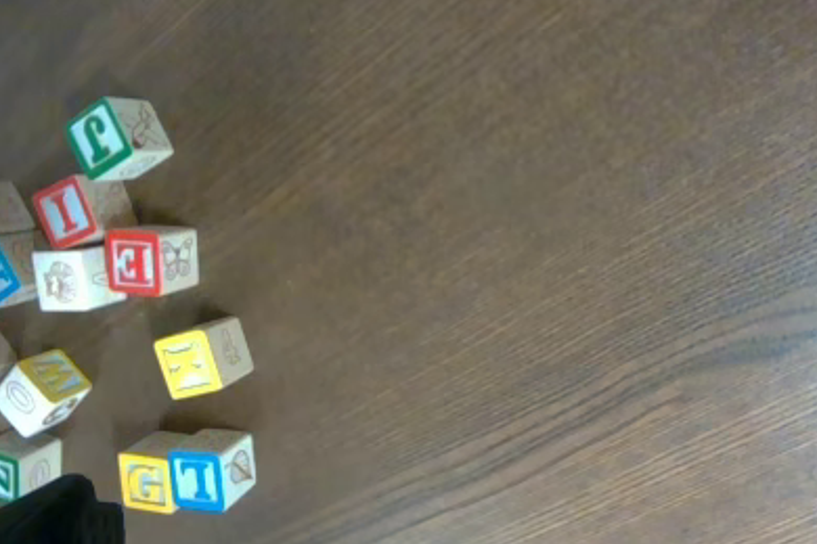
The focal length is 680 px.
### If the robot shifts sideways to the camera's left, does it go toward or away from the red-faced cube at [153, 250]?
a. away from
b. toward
b

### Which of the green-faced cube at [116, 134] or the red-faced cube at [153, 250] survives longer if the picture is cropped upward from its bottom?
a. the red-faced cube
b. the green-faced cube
b

